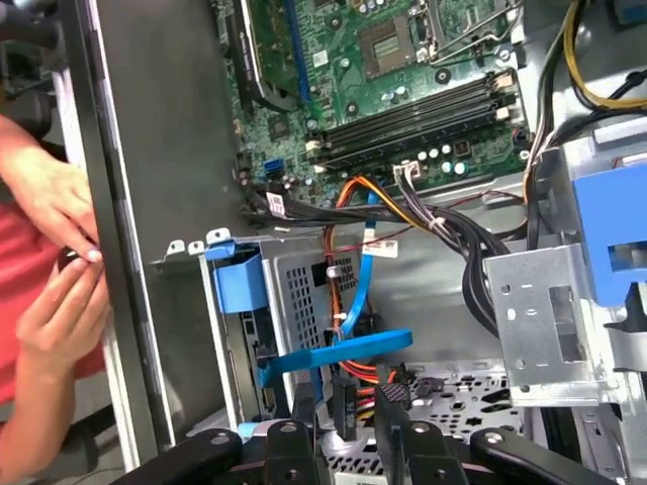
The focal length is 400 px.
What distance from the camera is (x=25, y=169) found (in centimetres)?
50.1

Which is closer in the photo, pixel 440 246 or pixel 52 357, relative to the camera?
pixel 440 246

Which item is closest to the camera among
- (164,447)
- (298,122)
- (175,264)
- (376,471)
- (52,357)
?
(376,471)

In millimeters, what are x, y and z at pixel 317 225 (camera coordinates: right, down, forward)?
(-2, -15, 293)

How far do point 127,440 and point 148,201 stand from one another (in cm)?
41.0

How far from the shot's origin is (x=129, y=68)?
0.874 feet

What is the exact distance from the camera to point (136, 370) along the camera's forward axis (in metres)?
0.24

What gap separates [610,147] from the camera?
13.8 cm

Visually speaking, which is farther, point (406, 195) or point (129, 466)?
point (129, 466)

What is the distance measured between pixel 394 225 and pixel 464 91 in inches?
4.29

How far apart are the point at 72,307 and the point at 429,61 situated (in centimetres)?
44.2

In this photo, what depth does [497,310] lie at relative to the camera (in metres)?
0.16

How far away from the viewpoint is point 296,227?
303 mm

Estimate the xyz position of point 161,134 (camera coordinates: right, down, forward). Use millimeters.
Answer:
(-115, -81, 288)

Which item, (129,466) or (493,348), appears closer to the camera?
(493,348)

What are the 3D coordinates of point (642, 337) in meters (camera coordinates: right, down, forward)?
(0.110, 0.031, 0.136)

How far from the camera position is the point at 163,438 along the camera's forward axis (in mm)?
242

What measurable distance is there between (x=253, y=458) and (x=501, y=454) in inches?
2.56

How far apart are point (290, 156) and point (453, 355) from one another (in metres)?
0.22

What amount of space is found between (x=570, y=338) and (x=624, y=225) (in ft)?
0.15

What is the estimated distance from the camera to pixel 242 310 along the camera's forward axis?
0.22m

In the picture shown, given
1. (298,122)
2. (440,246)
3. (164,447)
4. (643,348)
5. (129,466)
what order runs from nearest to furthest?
(643,348), (164,447), (440,246), (298,122), (129,466)

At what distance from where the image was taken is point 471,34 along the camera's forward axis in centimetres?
28.7
